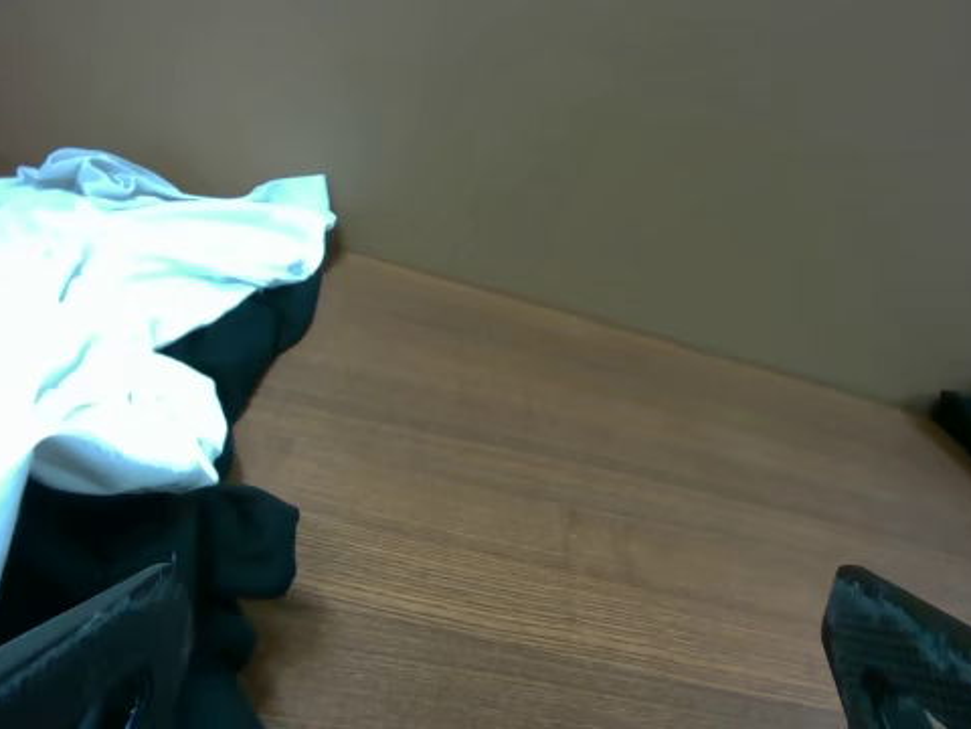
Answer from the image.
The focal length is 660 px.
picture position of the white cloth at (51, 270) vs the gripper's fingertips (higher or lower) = higher
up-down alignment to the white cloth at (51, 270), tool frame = down: 4.8 centimeters
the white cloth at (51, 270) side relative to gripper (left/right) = left
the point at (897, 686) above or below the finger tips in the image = below
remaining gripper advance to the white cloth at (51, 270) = 30.2 centimeters
